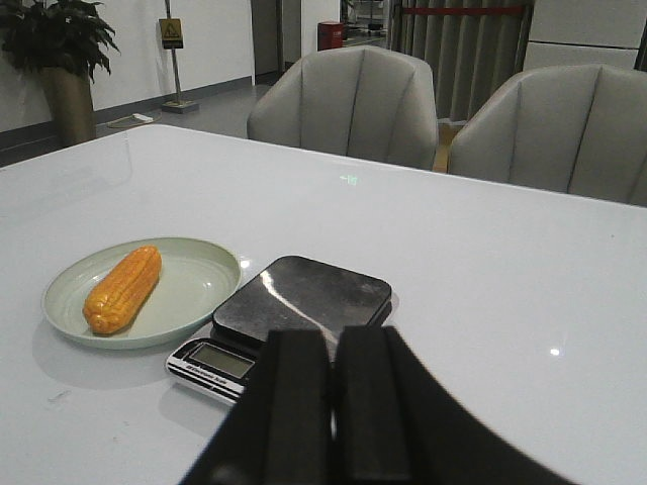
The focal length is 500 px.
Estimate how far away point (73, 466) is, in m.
0.361
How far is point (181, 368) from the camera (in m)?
0.418
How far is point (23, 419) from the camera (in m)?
0.399
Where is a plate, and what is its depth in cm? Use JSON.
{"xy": [200, 272], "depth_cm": 57.9}
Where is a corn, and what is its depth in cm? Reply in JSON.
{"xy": [113, 303], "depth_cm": 47.2}
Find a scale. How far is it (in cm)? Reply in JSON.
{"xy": [304, 293], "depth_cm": 48.9}
